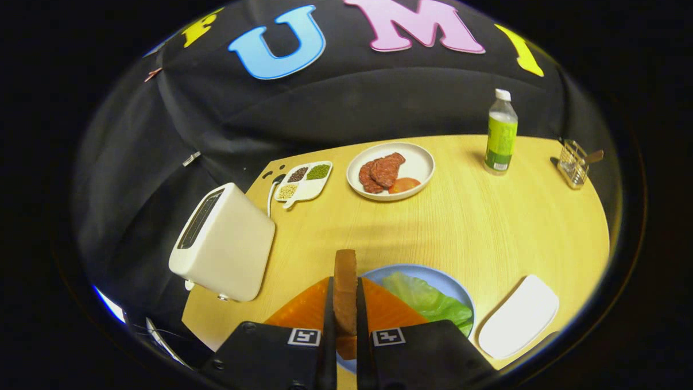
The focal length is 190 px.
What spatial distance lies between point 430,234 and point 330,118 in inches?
19.65

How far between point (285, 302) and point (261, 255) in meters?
0.111

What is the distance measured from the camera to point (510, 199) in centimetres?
27.0

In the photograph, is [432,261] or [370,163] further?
[370,163]

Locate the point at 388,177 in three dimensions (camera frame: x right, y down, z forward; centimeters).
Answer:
(8.9, -4.4, 38.7)

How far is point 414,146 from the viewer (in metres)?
0.443

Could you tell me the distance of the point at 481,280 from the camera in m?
0.190

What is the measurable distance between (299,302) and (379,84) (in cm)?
57.7

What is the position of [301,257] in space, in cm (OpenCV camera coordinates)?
(-8.3, 13.0, 32.4)

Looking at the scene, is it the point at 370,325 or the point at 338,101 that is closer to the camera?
the point at 370,325

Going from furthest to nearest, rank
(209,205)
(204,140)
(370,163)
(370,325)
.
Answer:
(204,140) → (370,163) → (209,205) → (370,325)

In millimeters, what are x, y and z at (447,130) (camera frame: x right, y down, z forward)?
(320, -242, 509)

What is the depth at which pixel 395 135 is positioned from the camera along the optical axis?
573 millimetres

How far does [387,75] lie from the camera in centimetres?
41.8

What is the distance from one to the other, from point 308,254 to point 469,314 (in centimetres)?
29.0

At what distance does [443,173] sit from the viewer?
38.7 cm

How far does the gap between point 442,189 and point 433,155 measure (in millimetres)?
146

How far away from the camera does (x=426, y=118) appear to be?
0.496 metres

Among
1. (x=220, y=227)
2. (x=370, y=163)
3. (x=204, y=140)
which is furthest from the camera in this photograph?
(x=204, y=140)

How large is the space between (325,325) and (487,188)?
39.9cm

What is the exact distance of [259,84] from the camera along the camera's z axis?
1.583 ft

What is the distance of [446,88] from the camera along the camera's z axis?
0.399 meters

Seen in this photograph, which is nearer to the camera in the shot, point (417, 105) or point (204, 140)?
point (417, 105)
